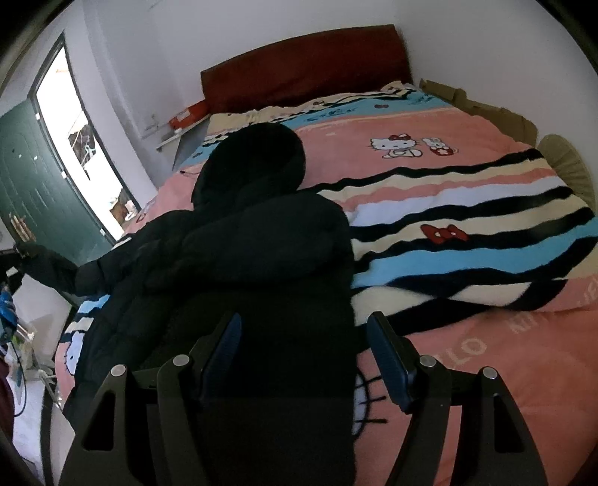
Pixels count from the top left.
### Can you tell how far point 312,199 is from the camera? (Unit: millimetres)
Point 312,199 sits about 349 millimetres away.

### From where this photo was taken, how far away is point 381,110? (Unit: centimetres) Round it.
Estimated at 91 centimetres.

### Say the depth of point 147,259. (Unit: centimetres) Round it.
It's about 35 centimetres away.

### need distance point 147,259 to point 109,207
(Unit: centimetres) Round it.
Straight line: 281 centimetres.

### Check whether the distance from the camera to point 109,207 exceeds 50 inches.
Yep

